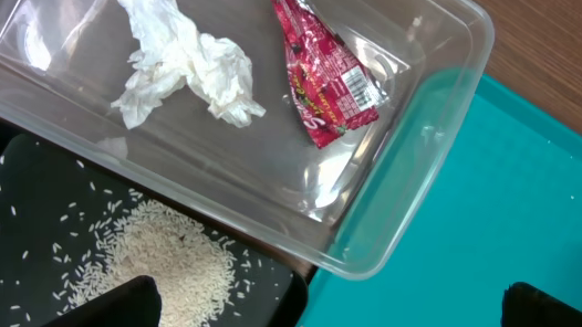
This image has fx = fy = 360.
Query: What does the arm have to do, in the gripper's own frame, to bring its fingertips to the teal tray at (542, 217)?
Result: Right: 20.7 centimetres, down: 12.4 centimetres, forward: 22.5 centimetres.
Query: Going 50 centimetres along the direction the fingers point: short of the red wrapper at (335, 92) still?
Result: No
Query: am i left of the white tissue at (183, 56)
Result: No
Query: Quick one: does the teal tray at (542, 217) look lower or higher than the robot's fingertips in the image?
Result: Higher.
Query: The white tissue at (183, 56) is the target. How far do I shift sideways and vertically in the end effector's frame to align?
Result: Left: 10.1 centimetres, up: 3.5 centimetres.
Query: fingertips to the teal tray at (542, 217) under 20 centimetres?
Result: No
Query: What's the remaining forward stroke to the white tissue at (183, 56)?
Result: Approx. 18.0 centimetres.
